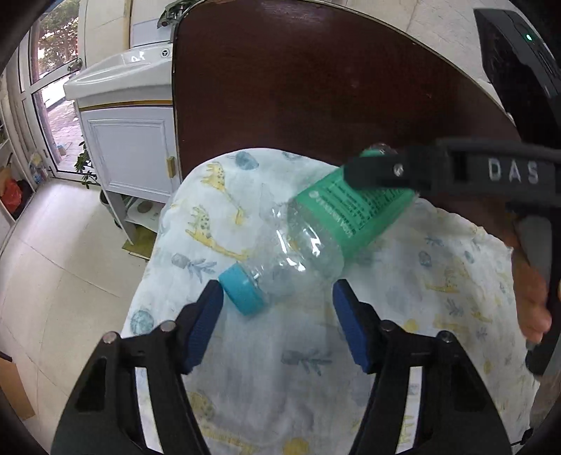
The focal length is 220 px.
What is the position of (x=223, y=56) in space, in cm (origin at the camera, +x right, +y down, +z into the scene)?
(-4.3, -12.8, 11.7)

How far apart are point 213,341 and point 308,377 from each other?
6.3 centimetres

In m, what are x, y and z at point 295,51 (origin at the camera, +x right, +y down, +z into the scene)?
(0.009, -0.125, 0.112)

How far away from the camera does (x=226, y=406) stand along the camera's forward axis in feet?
0.298

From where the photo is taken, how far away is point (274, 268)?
118 millimetres

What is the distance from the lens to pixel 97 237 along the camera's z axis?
808 mm

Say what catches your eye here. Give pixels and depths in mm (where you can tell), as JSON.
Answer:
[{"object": "dark brown table", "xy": [315, 87], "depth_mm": 132}, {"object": "white sink cabinet", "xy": [129, 139], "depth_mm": 396}, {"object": "giraffe-print cloth", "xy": [280, 368], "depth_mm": 112}, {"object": "clear plastic bottle", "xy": [315, 238]}, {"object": "tiled floor", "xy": [69, 262]}, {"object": "blue cap", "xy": [242, 292], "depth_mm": 116}]

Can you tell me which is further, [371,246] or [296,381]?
[371,246]

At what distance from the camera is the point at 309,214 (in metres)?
0.111

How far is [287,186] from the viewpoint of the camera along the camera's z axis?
0.572 ft

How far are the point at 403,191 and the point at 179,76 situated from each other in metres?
0.190

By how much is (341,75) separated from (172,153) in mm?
432

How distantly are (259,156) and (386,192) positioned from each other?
0.107 m

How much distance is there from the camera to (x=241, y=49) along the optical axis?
0.371 ft

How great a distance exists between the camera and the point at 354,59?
110mm

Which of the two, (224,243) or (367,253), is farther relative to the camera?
(367,253)

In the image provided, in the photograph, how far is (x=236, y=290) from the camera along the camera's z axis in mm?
116

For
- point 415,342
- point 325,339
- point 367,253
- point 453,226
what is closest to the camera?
point 415,342
